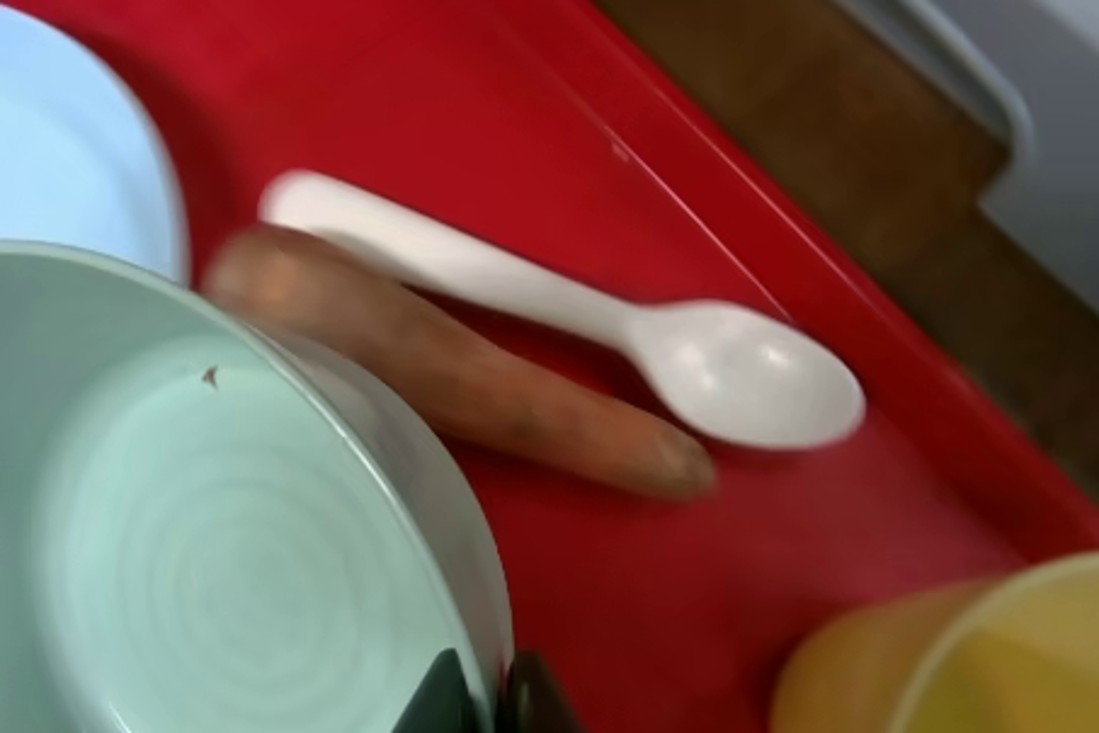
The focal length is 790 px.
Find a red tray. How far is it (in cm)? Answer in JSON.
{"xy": [435, 83], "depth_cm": 22.4}
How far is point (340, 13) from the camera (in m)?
0.231
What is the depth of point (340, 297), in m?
0.180
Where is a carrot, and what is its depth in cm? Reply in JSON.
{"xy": [289, 282], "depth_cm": 17.9}
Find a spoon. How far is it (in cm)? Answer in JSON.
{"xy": [758, 387], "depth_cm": 19.0}
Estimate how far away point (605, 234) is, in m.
0.212
